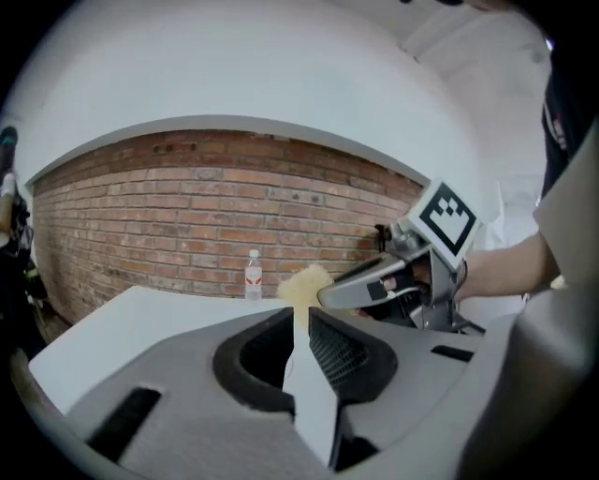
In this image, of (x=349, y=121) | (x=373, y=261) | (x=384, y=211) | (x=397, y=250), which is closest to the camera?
(x=397, y=250)

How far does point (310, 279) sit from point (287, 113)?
51.3cm

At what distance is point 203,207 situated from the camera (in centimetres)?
48.4

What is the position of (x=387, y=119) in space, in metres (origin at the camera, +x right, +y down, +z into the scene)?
(0.399, -0.539, 0.460)

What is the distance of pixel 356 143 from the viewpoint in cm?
46.7

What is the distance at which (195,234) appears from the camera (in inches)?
19.22

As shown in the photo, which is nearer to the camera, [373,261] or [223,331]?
[223,331]

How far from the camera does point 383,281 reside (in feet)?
0.40

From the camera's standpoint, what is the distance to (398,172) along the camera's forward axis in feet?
2.06

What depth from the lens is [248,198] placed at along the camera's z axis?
52.5 cm

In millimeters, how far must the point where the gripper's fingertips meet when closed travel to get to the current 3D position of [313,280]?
59

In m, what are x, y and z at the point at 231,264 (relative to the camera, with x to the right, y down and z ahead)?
(-0.276, 0.105, 0.539)

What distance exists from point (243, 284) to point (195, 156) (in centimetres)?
57.0

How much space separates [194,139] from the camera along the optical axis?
429 millimetres

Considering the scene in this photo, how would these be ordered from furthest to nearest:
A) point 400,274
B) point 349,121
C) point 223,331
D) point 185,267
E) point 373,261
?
point 185,267
point 349,121
point 373,261
point 400,274
point 223,331

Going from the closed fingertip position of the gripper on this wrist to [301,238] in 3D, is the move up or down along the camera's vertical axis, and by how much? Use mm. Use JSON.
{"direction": "up", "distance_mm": 55}

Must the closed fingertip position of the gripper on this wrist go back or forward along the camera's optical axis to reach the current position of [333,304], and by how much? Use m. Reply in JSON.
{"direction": "forward", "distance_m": 0.038}

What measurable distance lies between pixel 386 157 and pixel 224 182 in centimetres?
68.6

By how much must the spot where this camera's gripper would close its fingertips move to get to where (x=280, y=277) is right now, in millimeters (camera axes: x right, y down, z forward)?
(-90, 111, 487)

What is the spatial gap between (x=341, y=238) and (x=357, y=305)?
1.758 ft

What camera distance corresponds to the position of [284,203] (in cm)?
56.2

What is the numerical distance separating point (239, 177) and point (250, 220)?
17.7 centimetres

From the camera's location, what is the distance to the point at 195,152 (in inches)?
17.34

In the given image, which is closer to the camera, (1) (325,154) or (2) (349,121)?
(2) (349,121)

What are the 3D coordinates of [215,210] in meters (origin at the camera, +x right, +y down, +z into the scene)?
(-0.326, -0.112, 0.500)

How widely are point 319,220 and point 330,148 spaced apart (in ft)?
1.12
